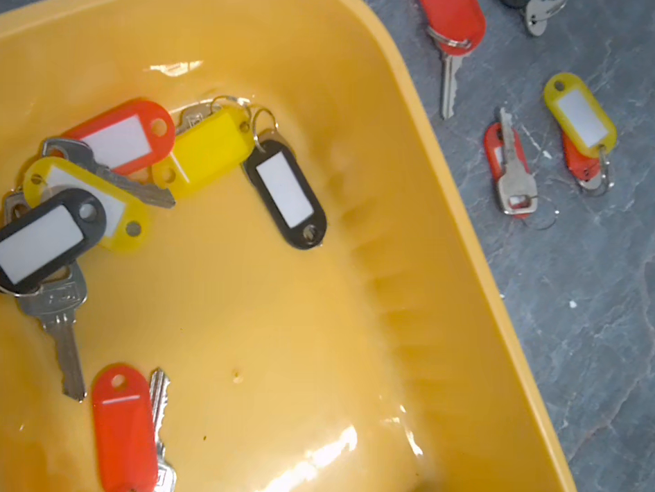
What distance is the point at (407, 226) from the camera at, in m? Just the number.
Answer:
0.191
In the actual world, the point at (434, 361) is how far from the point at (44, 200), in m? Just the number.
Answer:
0.168
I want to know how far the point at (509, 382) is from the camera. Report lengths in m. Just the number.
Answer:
0.179
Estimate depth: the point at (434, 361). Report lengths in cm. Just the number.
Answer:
20.6
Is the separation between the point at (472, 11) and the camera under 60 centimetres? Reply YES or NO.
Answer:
YES
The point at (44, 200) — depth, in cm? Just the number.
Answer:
15.9
